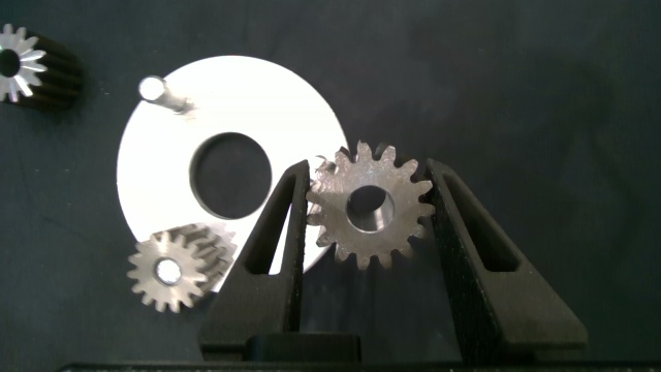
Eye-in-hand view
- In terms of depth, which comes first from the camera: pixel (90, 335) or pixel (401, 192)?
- Pixel (401, 192)
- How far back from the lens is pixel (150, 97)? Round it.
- Approximately 17 cm
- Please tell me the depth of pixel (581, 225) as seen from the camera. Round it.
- Approximately 19 cm
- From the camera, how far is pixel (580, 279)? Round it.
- Approximately 19 cm
